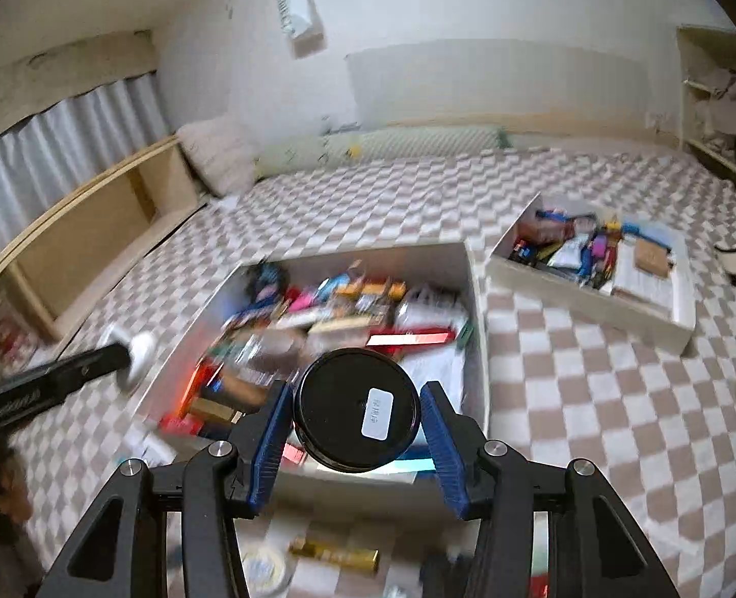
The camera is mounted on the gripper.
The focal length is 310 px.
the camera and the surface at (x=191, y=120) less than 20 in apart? Nope.
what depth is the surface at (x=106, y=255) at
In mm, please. Somewhere near 812 mm.
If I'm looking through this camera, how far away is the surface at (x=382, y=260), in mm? 365 mm.
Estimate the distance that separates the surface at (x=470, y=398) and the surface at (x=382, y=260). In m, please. My estimate is 0.200 m.
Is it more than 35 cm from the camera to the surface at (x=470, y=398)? Nope.
